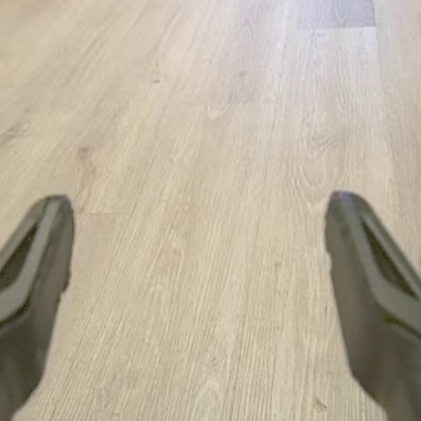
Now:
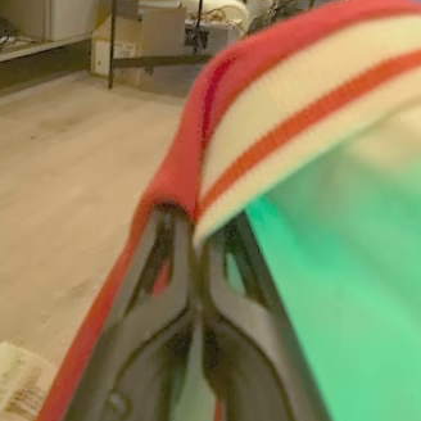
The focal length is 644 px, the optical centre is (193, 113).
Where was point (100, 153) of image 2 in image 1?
out of view
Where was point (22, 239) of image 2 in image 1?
out of view
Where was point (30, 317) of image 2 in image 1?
out of view
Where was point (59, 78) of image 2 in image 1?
out of view
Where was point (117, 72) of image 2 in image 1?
out of view
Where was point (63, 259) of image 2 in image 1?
out of view
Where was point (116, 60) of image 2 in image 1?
out of view
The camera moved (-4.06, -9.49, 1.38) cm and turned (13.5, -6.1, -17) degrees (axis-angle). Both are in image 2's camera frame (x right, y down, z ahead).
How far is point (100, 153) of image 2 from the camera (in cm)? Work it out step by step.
Same point in image 1: out of view, so can't triangulate
Estimated depth ≈ 181.3 cm
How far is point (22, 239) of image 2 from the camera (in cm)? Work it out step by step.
Same point in image 1: out of view, so can't triangulate
Estimated depth ≈ 132.9 cm
